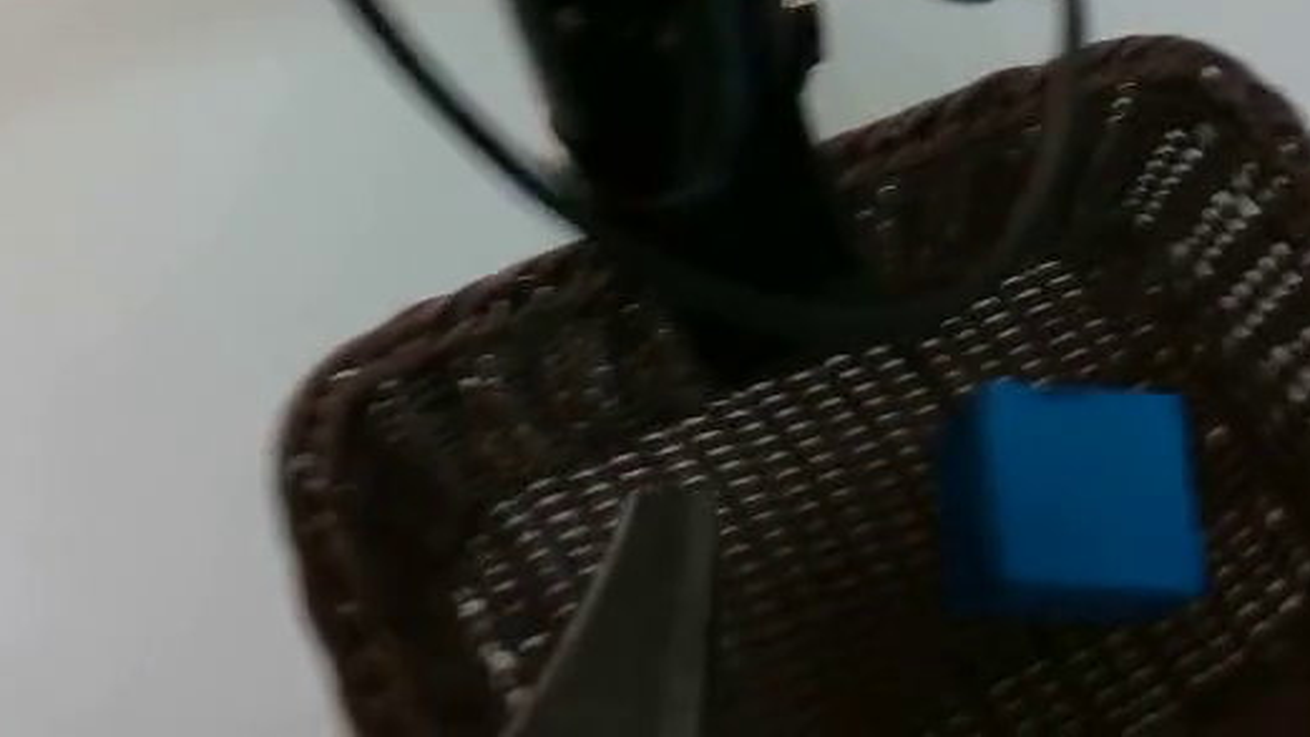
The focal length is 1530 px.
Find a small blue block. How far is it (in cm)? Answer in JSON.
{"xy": [1069, 521], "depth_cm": 43.0}
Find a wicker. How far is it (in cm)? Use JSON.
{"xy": [466, 448], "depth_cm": 44.8}
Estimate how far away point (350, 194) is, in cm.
54.5
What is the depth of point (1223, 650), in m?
0.476
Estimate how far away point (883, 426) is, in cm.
50.2
